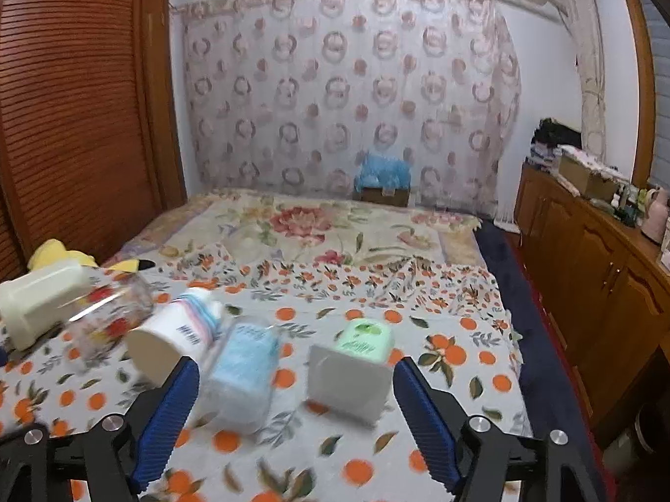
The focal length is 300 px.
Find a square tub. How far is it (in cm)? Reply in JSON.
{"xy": [352, 375], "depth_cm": 20.5}
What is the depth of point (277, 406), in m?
0.235
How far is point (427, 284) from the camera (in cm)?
82.5
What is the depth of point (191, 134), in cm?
208.1
